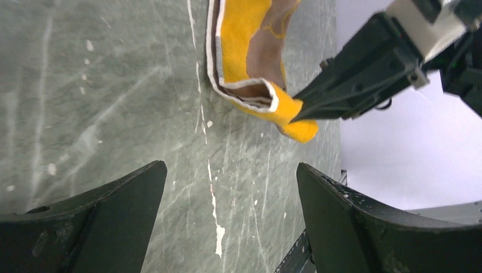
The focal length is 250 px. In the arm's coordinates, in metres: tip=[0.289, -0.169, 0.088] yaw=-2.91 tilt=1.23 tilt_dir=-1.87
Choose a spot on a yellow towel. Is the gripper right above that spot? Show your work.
Yellow towel: pixel (248, 23)
Going straight down, the gripper lands at: (146, 162)
Error right in the image ~ 0.109 m
Error up in the image ~ 0.159 m
Image right, in the arm's axes = (cos(yaw), sin(yaw)) = (cos(-2.91), sin(-2.91)) = (-0.973, -0.230)
Image up, in the arm's axes = (-sin(yaw), cos(yaw)) = (0.230, -0.973)
Move = error right * image right + error up * image up = 0.109 * (-0.973, -0.230) + 0.159 * (0.230, -0.973) = (-0.069, -0.180) m
Target = tip + move = (0.289, -0.169) + (-0.069, -0.180) = (0.220, -0.349) m
Length of the move = sqrt((-0.069)**2 + (-0.180)**2) = 0.193 m
Lined up (within 0.02 m)? 0.193 >= 0.02, so no
